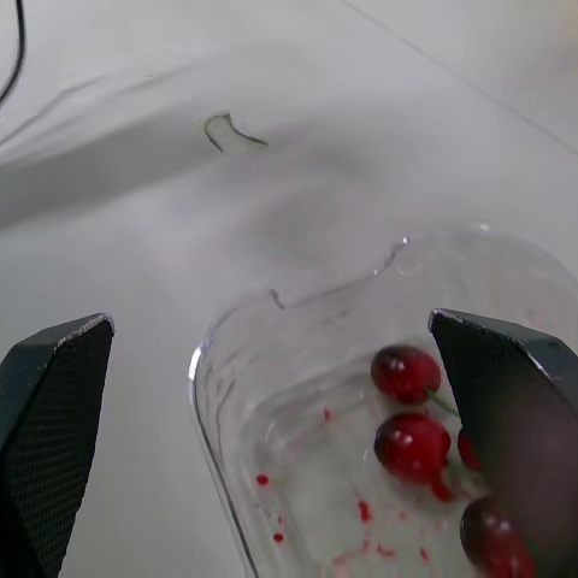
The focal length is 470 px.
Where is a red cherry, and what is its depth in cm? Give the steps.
Pixel: (405, 372)
Edges: (405, 346), (405, 403)
Size in pixels = 403 - 346 = 57 px
Physical size ≈ 2.6 cm
Depth = focal length · physical size / size in pixels = 470 · 2.6 / 57 = 21.4 cm
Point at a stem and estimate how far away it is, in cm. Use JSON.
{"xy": [435, 396], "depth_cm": 21.3}
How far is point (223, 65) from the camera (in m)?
0.405
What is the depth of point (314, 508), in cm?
20.6
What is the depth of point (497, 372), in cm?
7.9
